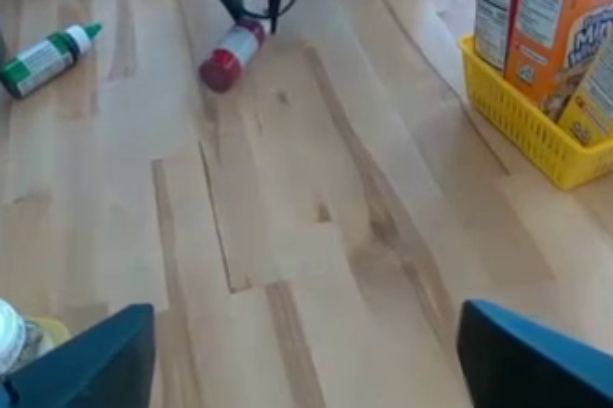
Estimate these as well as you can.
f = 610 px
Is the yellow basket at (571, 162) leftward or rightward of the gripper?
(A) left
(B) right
B
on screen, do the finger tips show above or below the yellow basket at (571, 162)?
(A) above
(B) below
B
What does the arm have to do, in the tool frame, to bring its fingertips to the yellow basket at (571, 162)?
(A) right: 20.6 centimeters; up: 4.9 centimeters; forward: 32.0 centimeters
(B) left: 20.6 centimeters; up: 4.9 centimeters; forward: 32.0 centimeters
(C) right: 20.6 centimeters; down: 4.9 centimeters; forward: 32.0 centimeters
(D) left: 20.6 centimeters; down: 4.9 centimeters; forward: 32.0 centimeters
C
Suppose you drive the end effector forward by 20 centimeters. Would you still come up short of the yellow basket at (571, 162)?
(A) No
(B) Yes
B
